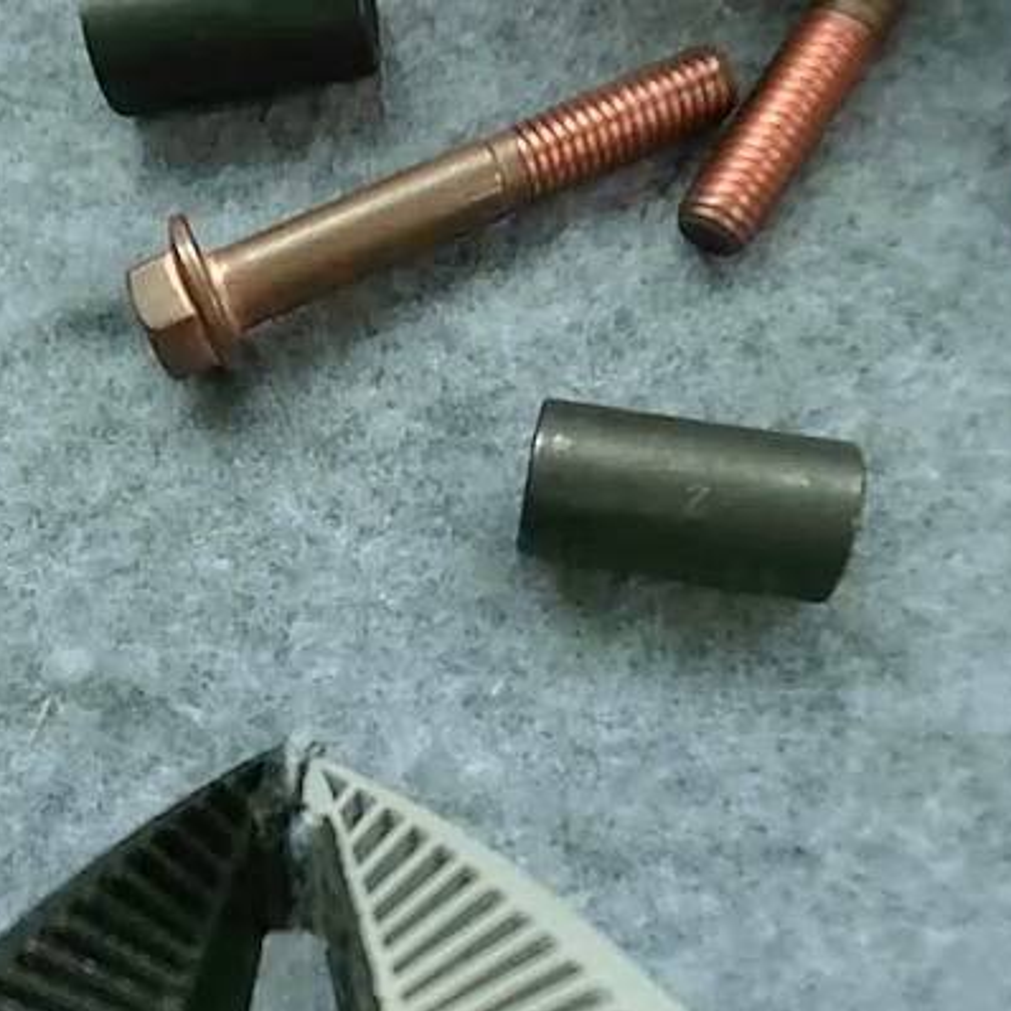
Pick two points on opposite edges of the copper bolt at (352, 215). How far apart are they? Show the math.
Physical size ≈ 6.8 cm
Edge pixels: (141, 322), (656, 63)
Size in the image = √((656 - 141)² + (322 - 63)²) = 576 px
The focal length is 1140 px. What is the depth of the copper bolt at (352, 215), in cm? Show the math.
Depth = focal length × physical size / size in the image = 1140 × 6.8 / 576 = 13.5 cm
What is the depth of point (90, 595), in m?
0.15
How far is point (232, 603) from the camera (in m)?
0.14
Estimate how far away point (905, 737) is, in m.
0.13
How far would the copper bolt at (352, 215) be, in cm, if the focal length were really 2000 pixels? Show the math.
Depth = focal length × physical size / size in the image = 2000 × 6.8 / 576 = 23.6 cm
